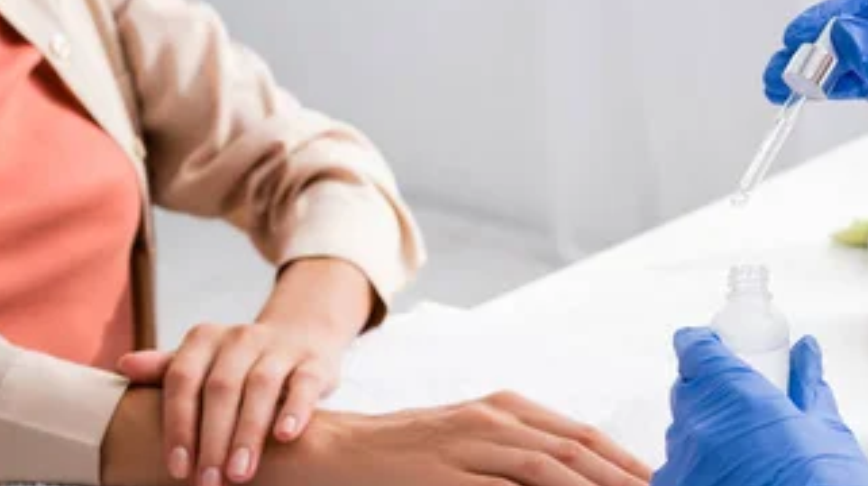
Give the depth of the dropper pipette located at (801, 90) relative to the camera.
1.23 metres
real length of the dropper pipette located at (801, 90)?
0.09 metres
